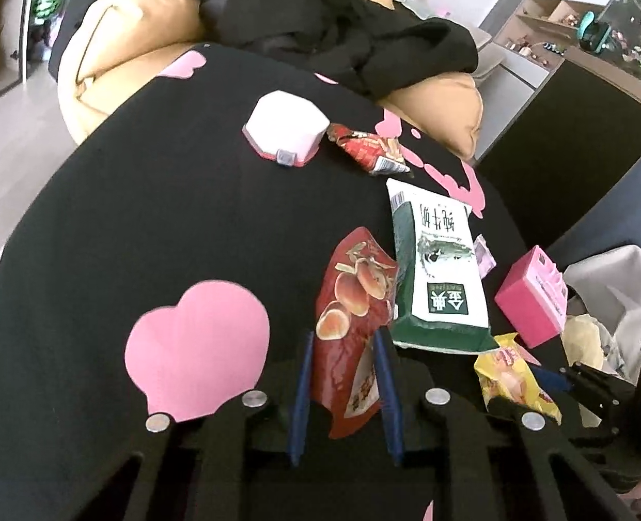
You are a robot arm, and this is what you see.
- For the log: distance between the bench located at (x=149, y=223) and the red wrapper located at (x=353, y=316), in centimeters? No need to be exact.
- About 12 centimeters
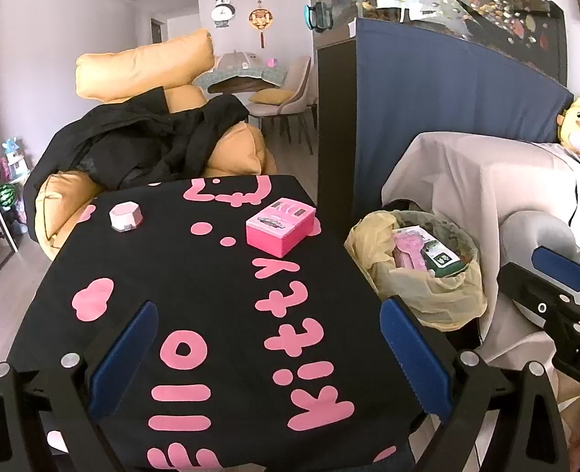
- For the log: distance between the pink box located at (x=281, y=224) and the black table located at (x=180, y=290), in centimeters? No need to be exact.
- About 19 centimeters
